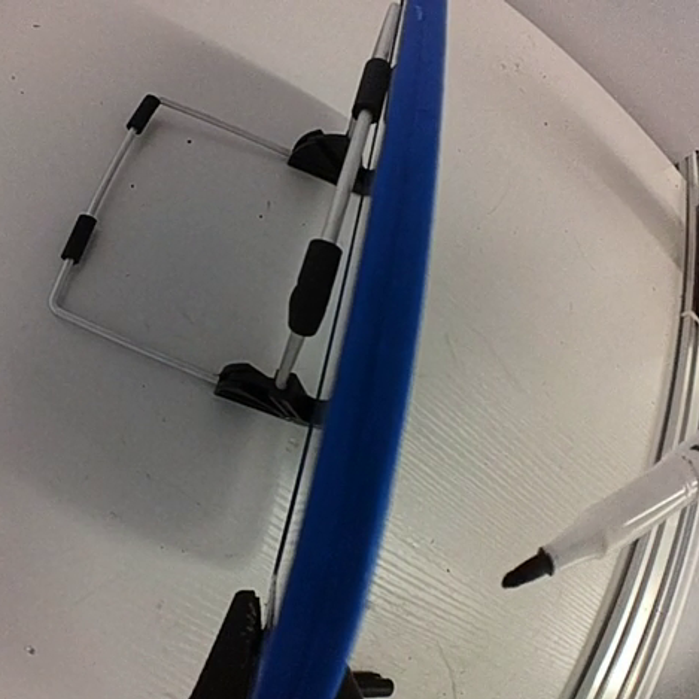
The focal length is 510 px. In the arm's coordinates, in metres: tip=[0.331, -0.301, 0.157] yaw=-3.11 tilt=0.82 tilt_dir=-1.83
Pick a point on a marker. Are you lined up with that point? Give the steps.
Marker: at (652, 500)
Spot straight below the gripper: (192, 553)
Error right in the image: about 0.045 m
Error up in the image: about 0.017 m
Image right, in the arm's axes = (cos(yaw), sin(yaw)) = (cos(-3.11), sin(-3.11)) = (-1.000, -0.032)
Image up, in the arm's axes = (-sin(yaw), cos(yaw)) = (0.032, -1.000)
Move = error right * image right + error up * image up = 0.045 * (-1.000, -0.032) + 0.017 * (0.032, -1.000) = (-0.044, -0.018) m
Target = tip + move = (0.331, -0.301) + (-0.044, -0.018) = (0.287, -0.319) m
Distance to move = sqrt((-0.044)^2 + (-0.018)^2) = 0.048 m
Lined up (within 0.02 m)? 0.048 >= 0.02, so no
